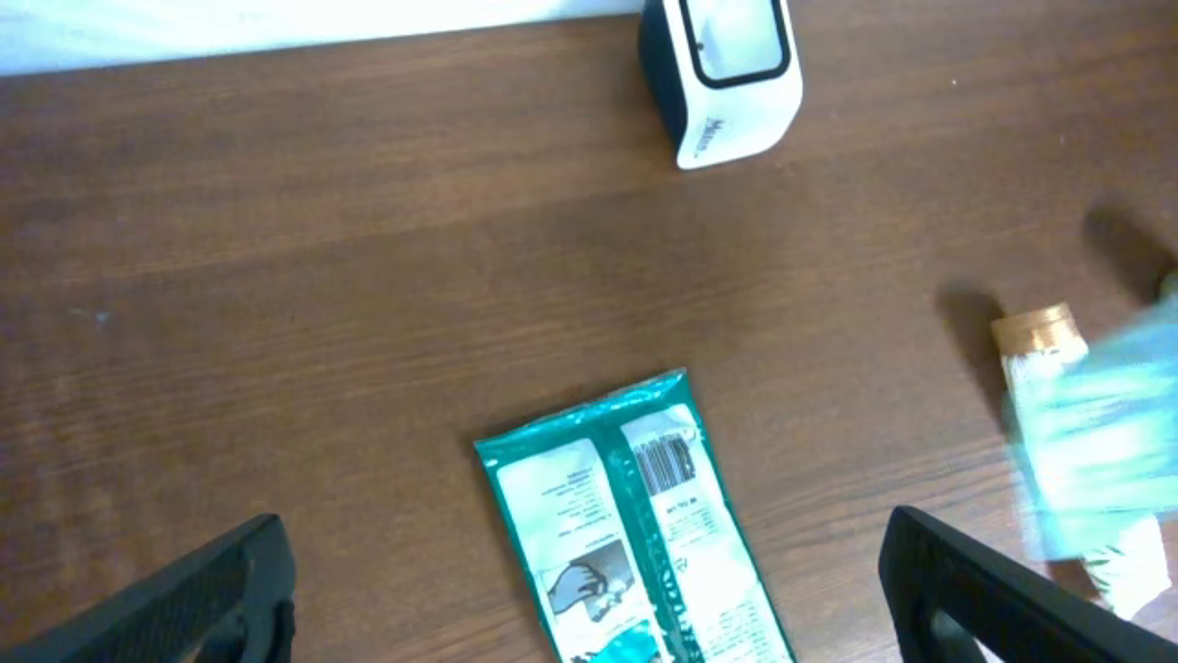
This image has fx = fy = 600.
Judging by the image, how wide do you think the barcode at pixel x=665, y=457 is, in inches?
Measured across, the barcode at pixel x=665, y=457 comes to 1.3 in.
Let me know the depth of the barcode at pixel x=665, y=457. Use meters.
In camera coordinates, the barcode at pixel x=665, y=457 has a depth of 0.368 m.
